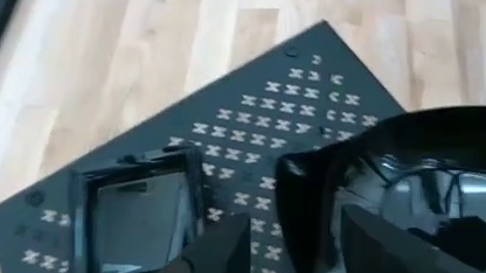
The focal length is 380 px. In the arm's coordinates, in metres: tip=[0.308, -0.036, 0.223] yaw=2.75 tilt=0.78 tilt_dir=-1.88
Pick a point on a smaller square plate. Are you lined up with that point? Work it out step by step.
Smaller square plate: at (133, 218)
Where the gripper would land if lowered straight down: (292, 259)
Gap right in the image ≈ -0.073 m
Gap up in the image ≈ 0.017 m
Image right, in the arm's axes = (cos(yaw), sin(yaw)) = (cos(2.75), sin(2.75)) = (-0.924, 0.382)
Image up, in the arm's axes = (-sin(yaw), cos(yaw)) = (-0.382, -0.924)
Move = gap right * image right + gap up * image up = -0.073 * (-0.924, 0.382) + 0.017 * (-0.382, -0.924) = (0.061, -0.044) m
Goal = tip + move = (0.308, -0.036) + (0.061, -0.044) = (0.369, -0.080) m
Distance to move = sqrt(0.061^2 + (-0.044)^2) = 0.075 m
Lined up (within 0.02 m)? 0.075 >= 0.02, so no
